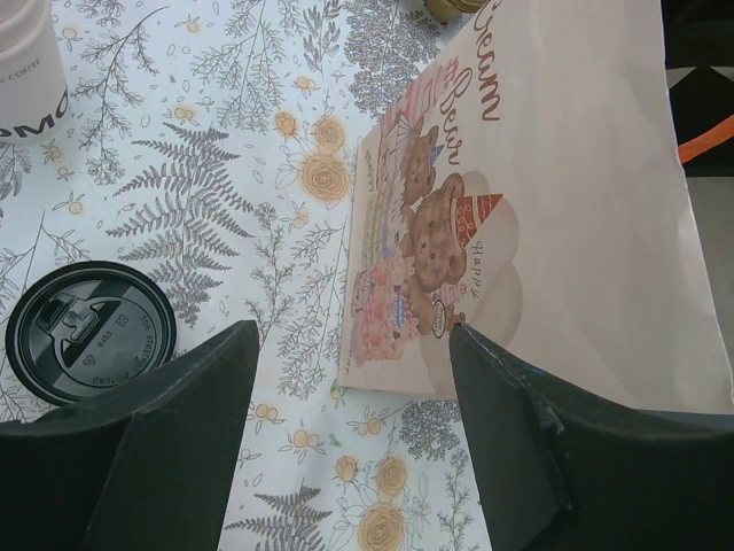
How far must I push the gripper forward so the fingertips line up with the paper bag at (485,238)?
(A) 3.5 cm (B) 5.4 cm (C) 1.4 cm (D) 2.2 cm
(B)

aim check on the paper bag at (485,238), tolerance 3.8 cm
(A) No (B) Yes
(A)

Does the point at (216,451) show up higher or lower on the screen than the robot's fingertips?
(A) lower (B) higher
(A)

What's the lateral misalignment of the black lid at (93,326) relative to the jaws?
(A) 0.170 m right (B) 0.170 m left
(B)

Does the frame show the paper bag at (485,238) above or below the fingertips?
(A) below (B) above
(B)

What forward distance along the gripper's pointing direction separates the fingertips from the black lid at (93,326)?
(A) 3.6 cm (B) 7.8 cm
(B)

